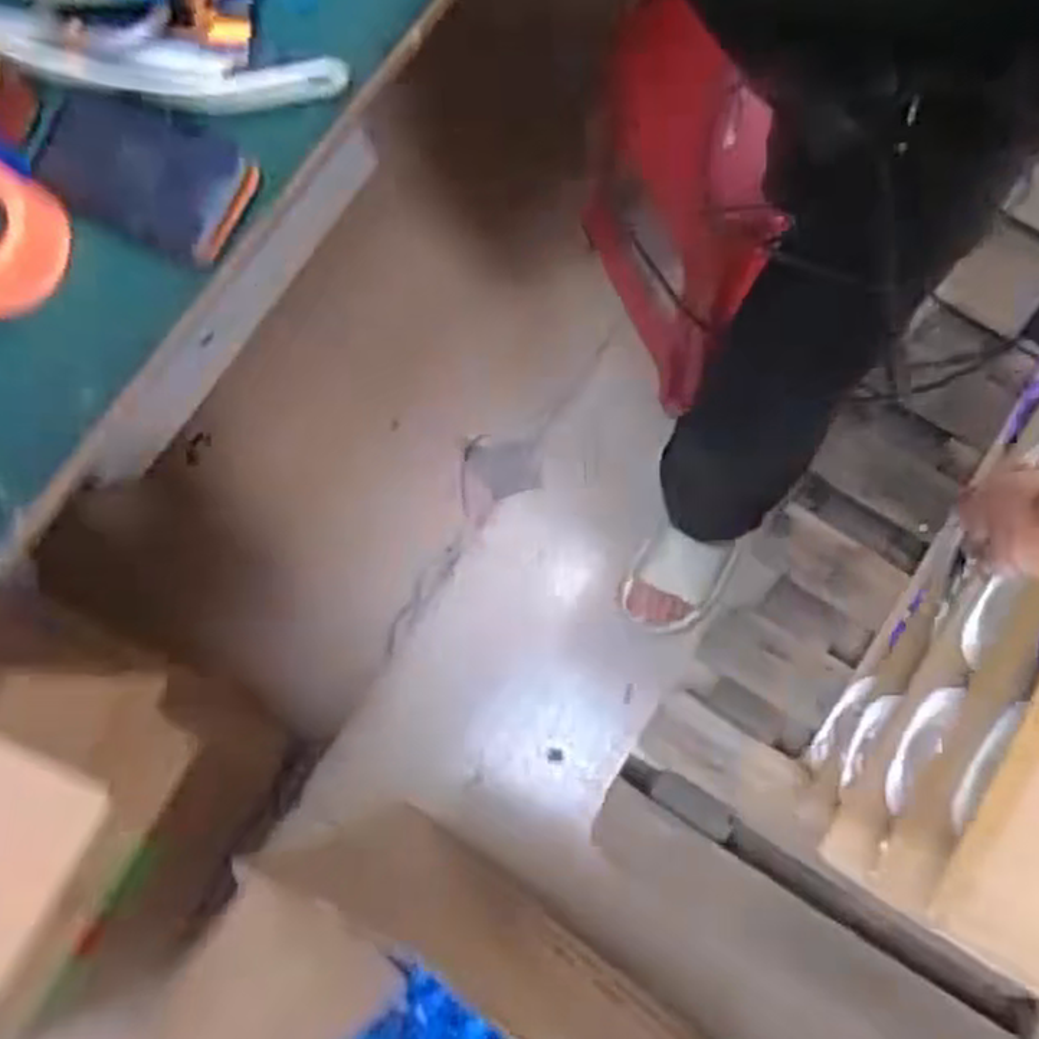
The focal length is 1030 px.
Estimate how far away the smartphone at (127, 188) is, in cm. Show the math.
Opposite edges: (33, 124), (245, 217)
Real span parallel to the image plane ≈ 14.0 cm
Span in pixels = √((245 − 33)² + (217 − 124)²) = 232 px
Depth = focal length × real span ÷ span in pixels = 1030 × 14.0 ÷ 232 = 62.2 cm
